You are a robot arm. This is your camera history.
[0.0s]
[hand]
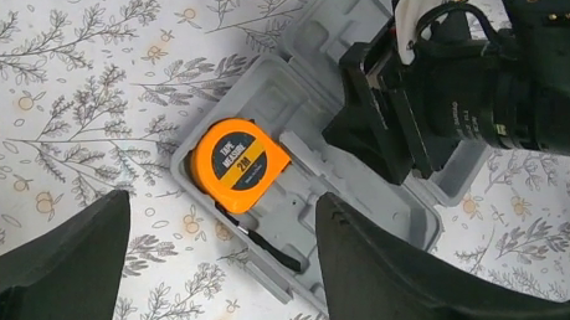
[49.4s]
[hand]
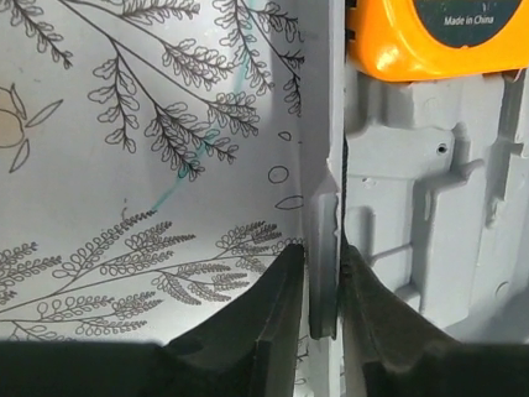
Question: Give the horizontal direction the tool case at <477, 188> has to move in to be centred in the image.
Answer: left

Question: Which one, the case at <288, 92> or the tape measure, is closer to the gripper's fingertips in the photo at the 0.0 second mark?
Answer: the tape measure

